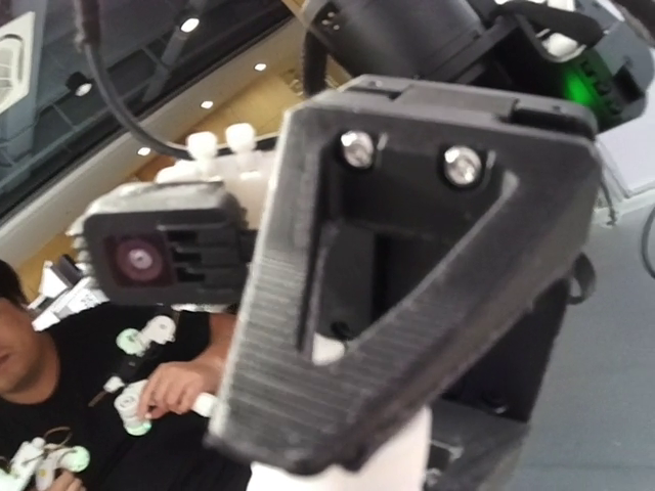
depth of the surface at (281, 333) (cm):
6.9
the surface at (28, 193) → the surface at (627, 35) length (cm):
458.1
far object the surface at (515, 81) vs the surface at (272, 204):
surface at (515, 81)
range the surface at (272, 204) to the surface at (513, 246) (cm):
4.0
